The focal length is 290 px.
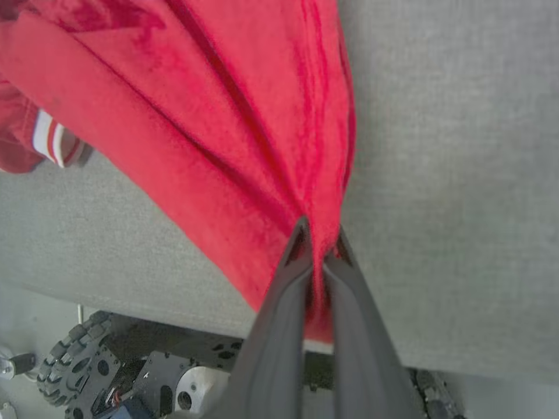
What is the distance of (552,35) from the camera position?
0.106 meters

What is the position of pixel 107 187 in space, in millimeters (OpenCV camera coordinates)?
(-113, -15, 200)

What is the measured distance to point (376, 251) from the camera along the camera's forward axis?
135 millimetres

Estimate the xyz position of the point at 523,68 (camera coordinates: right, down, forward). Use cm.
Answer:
(10.8, -6.3, 11.0)

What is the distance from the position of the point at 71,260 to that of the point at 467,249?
0.830 ft

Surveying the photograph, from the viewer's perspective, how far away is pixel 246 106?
0.143 m

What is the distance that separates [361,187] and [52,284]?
239mm

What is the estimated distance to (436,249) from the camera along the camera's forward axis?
0.412 feet

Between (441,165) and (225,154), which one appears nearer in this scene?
(441,165)

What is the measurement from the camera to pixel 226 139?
152 mm

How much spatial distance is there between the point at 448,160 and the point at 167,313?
18.3 cm

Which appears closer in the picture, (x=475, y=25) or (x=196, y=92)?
(x=475, y=25)

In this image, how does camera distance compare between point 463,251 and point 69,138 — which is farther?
point 69,138

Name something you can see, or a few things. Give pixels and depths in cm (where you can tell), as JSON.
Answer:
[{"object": "grey worktop", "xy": [526, 174], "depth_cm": 11.1}, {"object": "shirt", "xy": [223, 116]}]

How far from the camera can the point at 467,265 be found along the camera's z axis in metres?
0.121

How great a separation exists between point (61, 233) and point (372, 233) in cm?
21.9

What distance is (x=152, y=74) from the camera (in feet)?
0.540

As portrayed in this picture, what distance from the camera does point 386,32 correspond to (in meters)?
0.131
